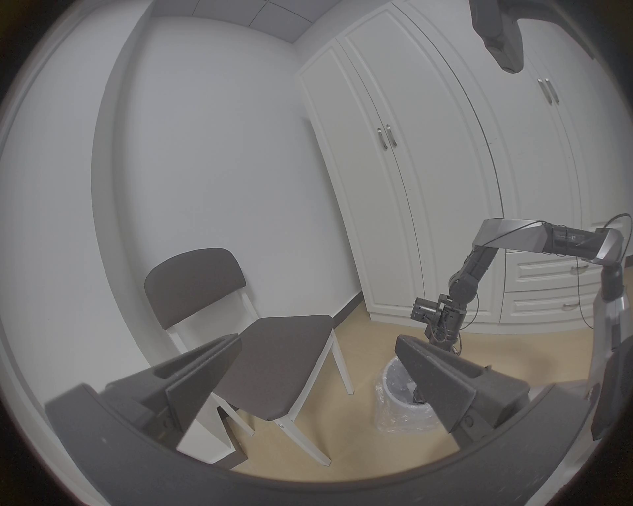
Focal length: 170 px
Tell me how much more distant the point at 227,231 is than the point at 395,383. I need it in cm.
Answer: 29.3
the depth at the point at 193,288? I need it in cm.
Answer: 50.1
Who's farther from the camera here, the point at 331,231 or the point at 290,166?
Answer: point at 331,231
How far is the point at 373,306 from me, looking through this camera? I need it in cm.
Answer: 108.3
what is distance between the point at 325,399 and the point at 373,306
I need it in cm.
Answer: 64.1
